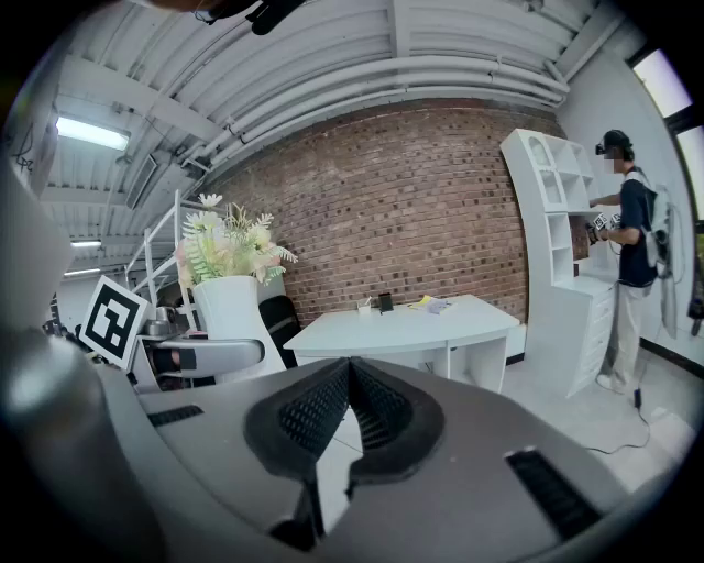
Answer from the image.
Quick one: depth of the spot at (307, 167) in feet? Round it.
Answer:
Roughly 4 ft
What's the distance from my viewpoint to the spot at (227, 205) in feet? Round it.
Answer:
Roughly 5 ft
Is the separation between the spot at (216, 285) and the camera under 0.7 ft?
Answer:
Yes
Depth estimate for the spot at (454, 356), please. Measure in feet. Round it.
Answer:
Roughly 3 ft
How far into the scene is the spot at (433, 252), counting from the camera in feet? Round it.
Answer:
Roughly 4 ft
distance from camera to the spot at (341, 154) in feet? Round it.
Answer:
Roughly 4 ft
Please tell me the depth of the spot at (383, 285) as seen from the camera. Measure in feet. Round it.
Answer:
Roughly 4 ft
